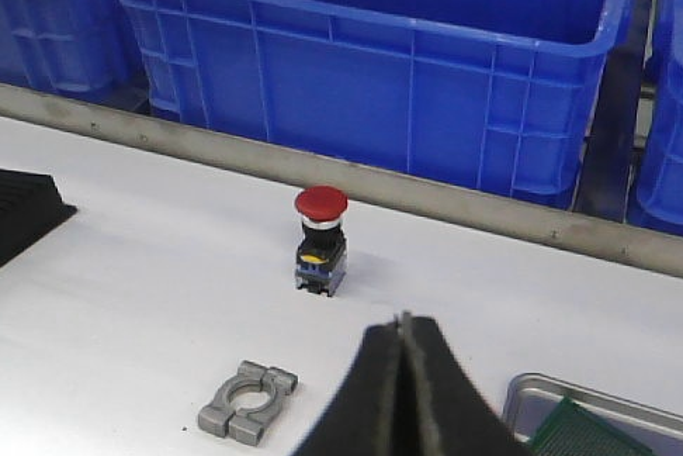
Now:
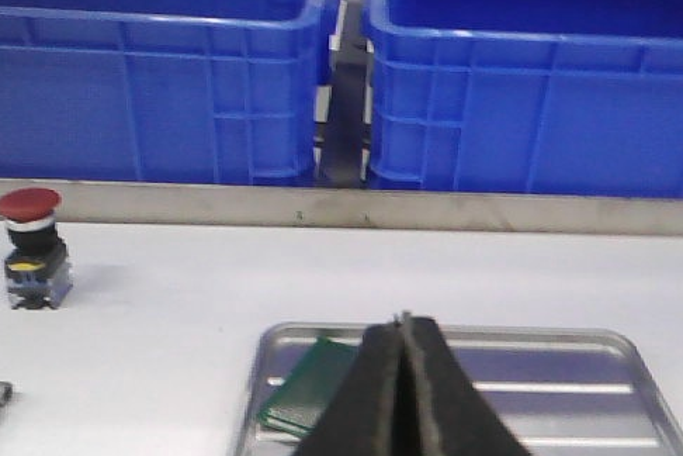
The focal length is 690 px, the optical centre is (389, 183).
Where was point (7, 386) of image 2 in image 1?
[294, 378]
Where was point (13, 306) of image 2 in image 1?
[298, 285]
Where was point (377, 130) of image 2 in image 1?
[653, 160]
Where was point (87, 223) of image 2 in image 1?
[356, 201]
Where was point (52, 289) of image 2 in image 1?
[331, 280]
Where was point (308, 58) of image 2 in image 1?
[593, 82]
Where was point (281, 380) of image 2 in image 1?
[527, 438]
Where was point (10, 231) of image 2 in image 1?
[304, 226]
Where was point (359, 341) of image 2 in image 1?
[603, 412]
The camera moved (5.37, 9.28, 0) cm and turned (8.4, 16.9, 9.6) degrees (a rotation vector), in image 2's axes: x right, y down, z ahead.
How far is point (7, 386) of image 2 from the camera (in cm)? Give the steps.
Match in image 1: (294, 378)
Lens distortion: small
With the camera's turn undone = (294, 378) rotated by (-8.4, -16.9, -9.6) degrees = (109, 550)
Disparity in y = 550 − 386 = 164 px
Pixels from centre = 550 − 183 = 367 px
Depth = (focal length × move down − pixels from centre × move ahead) / disparity = (690 × 9.28 − 367 × 0) / 164 = (6403.2 − 0) / 164 = 6403.2 / 164 = 39.0 cm
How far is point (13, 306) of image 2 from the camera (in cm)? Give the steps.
Match in image 1: (298, 285)
Lens distortion: small
With the camera's turn undone = (298, 285) rotated by (-8.4, -16.9, -9.6) degrees = (99, 440)
Disparity in y = 440 − 306 = 134 px
Pixels from centre = 440 − 183 = 257 px
Depth = (focal length × move down − pixels from centre × move ahead) / disparity = (690 × 9.28 − 257 × 0) / 134 = (6403.2 − 0) / 134 = 6403.2 / 134 = 47.8 cm
